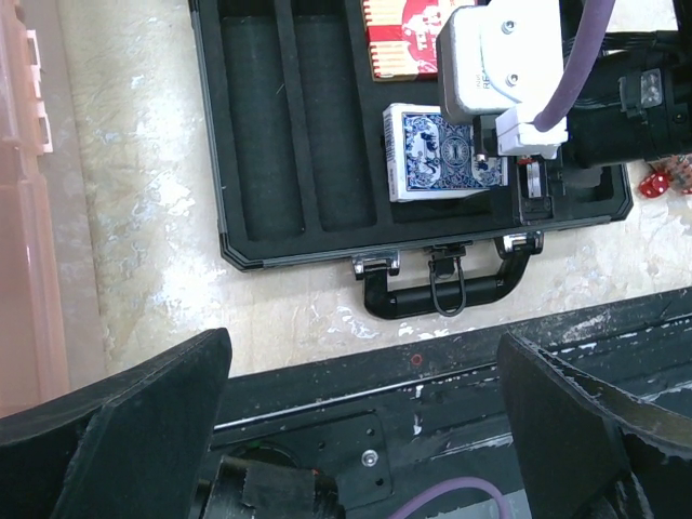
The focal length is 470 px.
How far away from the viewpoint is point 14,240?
9.79 inches

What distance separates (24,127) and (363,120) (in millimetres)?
204

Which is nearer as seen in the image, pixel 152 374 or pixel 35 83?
pixel 152 374

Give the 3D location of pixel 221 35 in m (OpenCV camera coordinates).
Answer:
(-0.091, -0.165, 0.350)

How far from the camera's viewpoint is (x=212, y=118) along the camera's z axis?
12.97 inches

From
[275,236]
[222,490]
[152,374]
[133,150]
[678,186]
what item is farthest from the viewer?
[678,186]

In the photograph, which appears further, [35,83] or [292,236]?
[292,236]

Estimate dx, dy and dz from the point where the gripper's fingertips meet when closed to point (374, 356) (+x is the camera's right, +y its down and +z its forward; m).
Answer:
(0.019, 0.056, 0.243)

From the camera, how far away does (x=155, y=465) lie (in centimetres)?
10.2

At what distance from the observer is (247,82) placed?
1.167 ft

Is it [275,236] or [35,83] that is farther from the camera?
[275,236]

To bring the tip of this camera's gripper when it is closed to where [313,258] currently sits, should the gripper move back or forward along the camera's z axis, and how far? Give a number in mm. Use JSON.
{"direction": "forward", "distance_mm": 185}

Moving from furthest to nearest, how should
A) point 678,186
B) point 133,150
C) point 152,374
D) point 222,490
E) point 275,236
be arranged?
point 678,186
point 133,150
point 275,236
point 222,490
point 152,374

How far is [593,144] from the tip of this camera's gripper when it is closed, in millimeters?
167

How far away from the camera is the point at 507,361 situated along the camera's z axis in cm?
13.2

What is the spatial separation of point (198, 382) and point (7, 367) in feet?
0.584

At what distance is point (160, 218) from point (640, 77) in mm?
330

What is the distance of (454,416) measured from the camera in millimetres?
392

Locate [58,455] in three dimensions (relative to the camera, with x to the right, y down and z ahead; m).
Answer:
(-0.042, 0.029, 0.073)

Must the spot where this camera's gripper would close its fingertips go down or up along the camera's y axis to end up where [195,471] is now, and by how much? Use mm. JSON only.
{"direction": "down", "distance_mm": 29}

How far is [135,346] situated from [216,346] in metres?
0.260

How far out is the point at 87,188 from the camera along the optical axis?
1.201 feet

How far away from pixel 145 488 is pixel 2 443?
0.039m

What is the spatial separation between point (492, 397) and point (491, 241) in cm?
13.7

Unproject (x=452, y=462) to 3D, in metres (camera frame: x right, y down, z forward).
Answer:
(0.090, 0.171, 0.386)

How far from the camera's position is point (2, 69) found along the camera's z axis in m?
0.241

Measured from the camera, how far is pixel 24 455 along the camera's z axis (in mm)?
66
